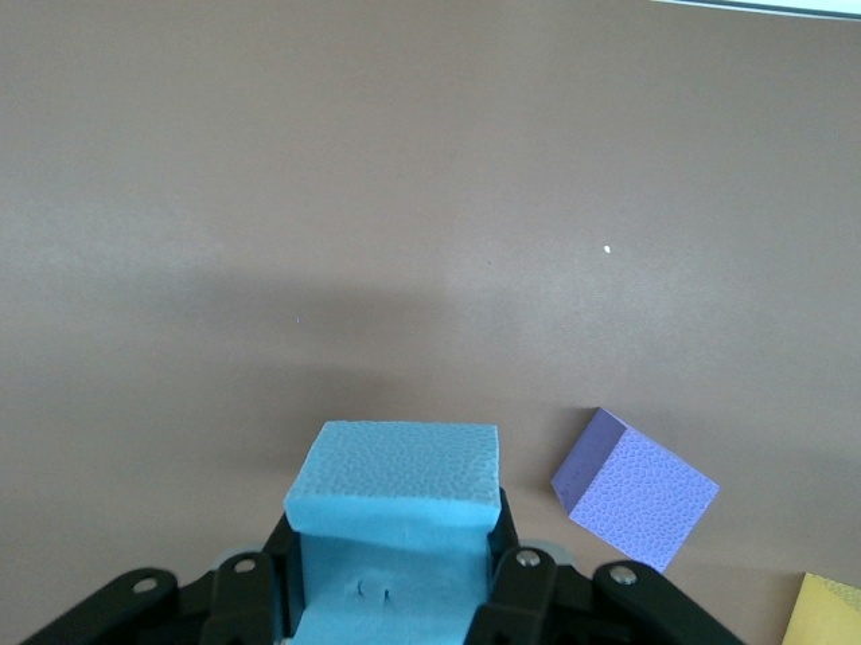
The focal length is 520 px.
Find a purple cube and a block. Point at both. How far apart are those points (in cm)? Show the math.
Purple cube: at (623, 487), depth ≈ 28.7 cm
Block: at (393, 504), depth ≈ 13.2 cm
Offset across the image ≈ 12.3 cm
Depth offset = 28.7 − 13.2 = 15.5 cm
Straight-line distance = √(offset across the image² + depth offset²) = √(12.3² + 15.5²) = 19.8 cm
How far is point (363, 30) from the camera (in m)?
0.339
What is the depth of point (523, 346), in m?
0.342
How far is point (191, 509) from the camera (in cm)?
35.8
